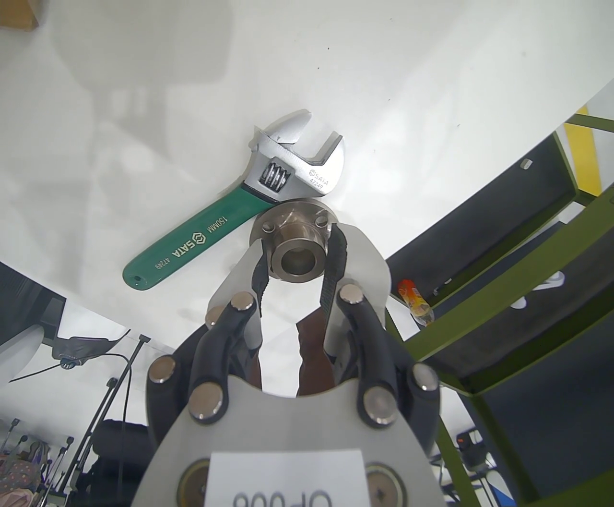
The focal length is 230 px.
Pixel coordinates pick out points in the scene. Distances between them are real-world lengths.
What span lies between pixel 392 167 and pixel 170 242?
5.09 inches

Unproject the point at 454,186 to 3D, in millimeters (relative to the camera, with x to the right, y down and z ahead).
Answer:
(89, -34, 128)

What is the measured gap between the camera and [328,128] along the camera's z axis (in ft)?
0.357

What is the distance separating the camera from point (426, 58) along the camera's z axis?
0.095 metres

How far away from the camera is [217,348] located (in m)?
0.069

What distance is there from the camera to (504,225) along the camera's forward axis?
2.381 feet

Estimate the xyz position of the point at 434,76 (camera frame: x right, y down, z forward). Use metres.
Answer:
(0.061, -0.077, 0.098)

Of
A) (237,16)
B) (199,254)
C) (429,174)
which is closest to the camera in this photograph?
(237,16)

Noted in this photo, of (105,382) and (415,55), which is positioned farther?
(105,382)

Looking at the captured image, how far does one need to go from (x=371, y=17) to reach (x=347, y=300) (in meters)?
0.113

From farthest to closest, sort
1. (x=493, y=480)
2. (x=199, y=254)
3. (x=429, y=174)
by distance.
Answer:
(x=493, y=480)
(x=199, y=254)
(x=429, y=174)

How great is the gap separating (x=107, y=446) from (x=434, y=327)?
3.984 feet

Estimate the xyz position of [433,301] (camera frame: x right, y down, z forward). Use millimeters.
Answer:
(517, 216, 870)

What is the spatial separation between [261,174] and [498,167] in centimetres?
13.3

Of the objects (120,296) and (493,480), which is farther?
(493,480)

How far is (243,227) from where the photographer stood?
5.34 inches

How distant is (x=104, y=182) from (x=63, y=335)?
67.0 cm

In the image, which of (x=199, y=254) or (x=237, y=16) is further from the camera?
(x=199, y=254)

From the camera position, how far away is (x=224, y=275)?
0.155m

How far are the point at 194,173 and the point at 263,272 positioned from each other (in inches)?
2.46

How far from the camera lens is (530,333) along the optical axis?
56.0 centimetres

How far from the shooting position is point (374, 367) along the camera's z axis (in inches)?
2.54

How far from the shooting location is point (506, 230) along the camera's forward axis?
28.97 inches
